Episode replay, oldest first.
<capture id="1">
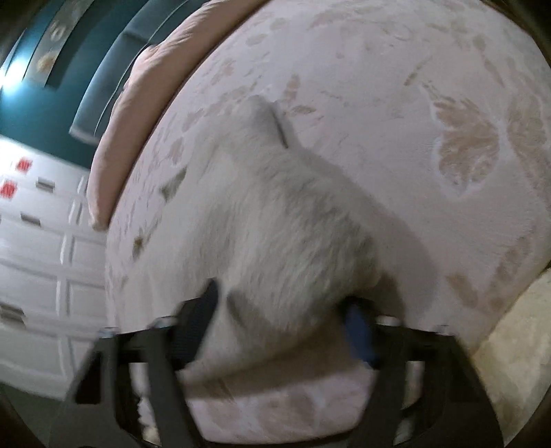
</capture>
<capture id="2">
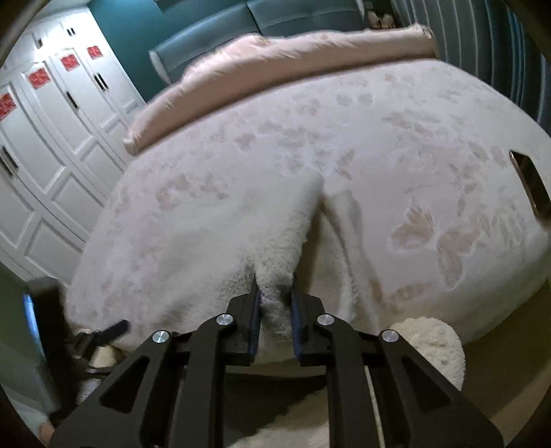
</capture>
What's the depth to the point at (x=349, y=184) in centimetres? 30.7 cm
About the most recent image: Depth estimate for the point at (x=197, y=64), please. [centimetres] 123.6 cm
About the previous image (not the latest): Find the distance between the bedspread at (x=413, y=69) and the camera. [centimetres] 11.9 cm
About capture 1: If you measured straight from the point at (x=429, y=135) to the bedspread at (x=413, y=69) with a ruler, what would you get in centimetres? 8.1 cm
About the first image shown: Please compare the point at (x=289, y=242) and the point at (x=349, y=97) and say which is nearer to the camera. the point at (x=289, y=242)
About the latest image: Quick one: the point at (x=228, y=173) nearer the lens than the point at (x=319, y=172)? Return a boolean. false
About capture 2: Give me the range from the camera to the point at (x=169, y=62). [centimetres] 127.4 cm
